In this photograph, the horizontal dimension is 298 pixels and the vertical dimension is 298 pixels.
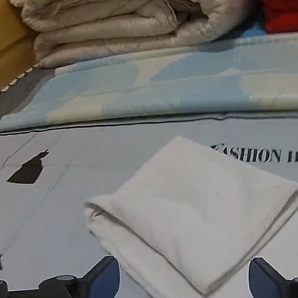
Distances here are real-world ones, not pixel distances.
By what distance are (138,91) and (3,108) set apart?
1.243 ft

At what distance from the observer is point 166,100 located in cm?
41.8

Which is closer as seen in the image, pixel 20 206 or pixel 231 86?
pixel 20 206

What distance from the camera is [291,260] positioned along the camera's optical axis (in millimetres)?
189

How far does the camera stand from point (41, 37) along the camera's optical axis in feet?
2.543

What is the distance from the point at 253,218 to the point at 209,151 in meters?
0.097

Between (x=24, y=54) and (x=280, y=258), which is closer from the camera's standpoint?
(x=280, y=258)

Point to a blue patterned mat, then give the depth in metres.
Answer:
[282, 85], 0.366 metres

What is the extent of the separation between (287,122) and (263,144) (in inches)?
1.73

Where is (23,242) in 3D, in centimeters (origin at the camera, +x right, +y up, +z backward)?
(-12.5, -8.8, -29.3)

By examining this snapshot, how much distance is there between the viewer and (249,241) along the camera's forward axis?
8.32 inches

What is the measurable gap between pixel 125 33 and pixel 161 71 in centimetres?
16.9

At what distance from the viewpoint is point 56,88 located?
646mm

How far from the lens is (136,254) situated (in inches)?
9.41

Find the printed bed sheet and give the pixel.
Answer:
[42, 199]

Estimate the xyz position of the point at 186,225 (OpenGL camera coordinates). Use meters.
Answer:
(0.028, -0.059, -0.242)

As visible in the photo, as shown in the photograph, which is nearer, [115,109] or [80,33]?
[115,109]

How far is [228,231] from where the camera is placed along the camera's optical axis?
0.225m

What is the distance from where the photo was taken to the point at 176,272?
8.45 inches
